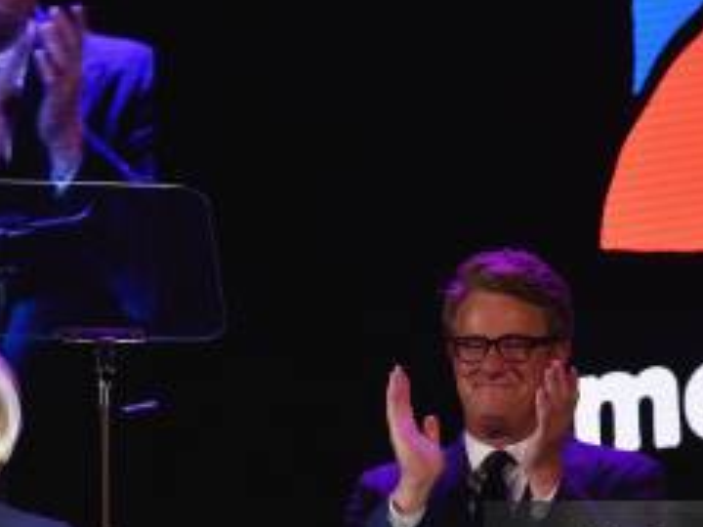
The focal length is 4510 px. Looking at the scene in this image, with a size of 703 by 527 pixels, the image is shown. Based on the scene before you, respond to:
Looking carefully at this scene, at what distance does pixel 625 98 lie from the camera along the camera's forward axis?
36.6ft

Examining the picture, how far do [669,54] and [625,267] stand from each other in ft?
1.99

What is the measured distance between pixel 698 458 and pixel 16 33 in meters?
2.13

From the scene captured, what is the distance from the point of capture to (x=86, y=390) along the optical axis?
1109cm

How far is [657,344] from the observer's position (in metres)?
10.8

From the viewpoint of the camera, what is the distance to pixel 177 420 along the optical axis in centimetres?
1109

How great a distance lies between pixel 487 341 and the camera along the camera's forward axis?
7661mm

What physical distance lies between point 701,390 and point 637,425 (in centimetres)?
18

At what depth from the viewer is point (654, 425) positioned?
1067 cm

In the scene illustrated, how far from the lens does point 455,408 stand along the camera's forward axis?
10.8 meters

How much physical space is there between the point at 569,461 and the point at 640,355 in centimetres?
310

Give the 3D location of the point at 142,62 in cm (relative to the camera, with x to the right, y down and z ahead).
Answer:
(-53, -51, 1141)

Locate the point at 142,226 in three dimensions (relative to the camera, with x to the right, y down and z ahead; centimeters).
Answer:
(-46, -8, 980)

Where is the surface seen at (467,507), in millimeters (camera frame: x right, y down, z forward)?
(196, 415, 7637)

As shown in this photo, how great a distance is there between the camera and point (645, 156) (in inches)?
435

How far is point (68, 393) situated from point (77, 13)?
1.05 m

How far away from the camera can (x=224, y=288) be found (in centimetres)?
1114
